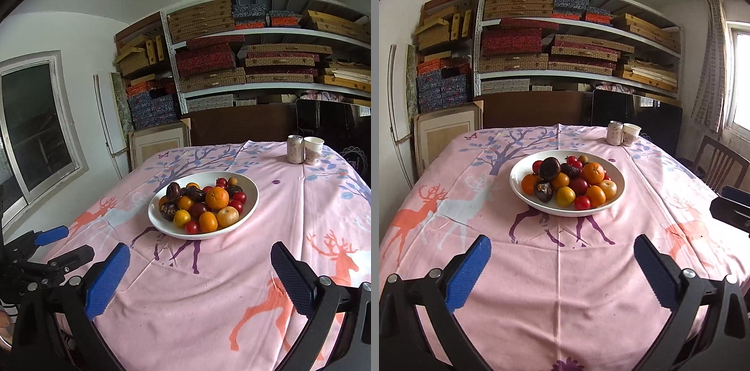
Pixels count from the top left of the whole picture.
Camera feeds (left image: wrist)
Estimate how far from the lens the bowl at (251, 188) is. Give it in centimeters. The camera is 39.0 cm from the bowl at (251, 188).
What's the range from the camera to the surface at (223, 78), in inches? Close to 45.3 in.
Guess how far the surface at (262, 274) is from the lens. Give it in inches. Roughly 8.8 in from the viewpoint.
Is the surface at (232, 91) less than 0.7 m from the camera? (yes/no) No
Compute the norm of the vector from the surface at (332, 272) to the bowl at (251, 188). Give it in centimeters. Roughly 26.0 cm in a straight line.
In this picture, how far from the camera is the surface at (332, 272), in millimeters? I'd estimate 172 mm.
